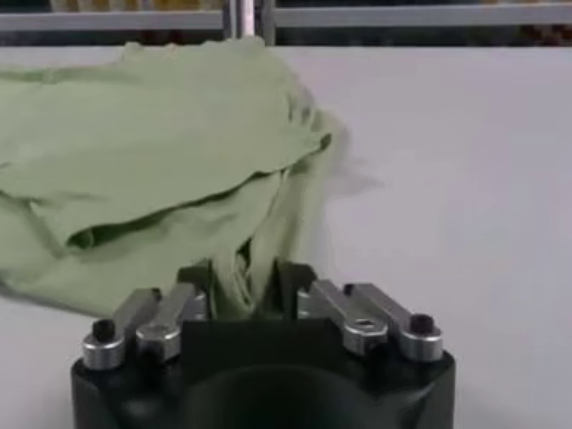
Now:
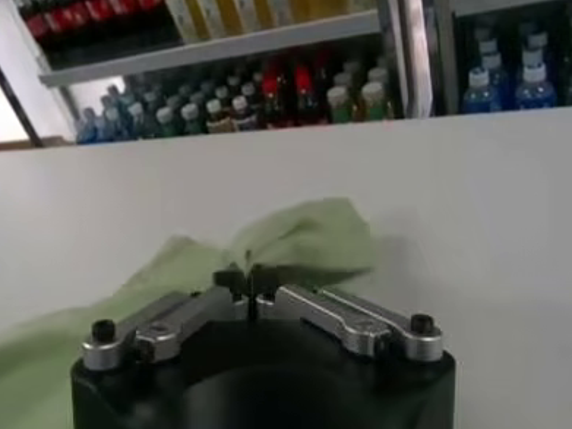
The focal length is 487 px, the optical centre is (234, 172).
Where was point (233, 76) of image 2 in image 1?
hidden
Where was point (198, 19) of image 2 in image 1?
out of view
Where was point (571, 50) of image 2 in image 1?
hidden
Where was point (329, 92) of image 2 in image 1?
hidden
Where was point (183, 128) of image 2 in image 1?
hidden
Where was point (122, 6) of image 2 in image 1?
out of view
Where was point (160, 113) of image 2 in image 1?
hidden
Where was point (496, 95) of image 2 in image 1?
hidden
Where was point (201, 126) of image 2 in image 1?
hidden
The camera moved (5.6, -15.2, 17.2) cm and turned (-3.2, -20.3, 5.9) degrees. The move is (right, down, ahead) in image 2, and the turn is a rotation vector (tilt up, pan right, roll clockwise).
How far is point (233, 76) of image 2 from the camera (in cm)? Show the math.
In image 1: hidden, so can't triangulate
Estimated depth ≈ 120.5 cm
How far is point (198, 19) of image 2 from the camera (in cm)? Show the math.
In image 1: out of view, so can't triangulate
Estimated depth ≈ 101.0 cm
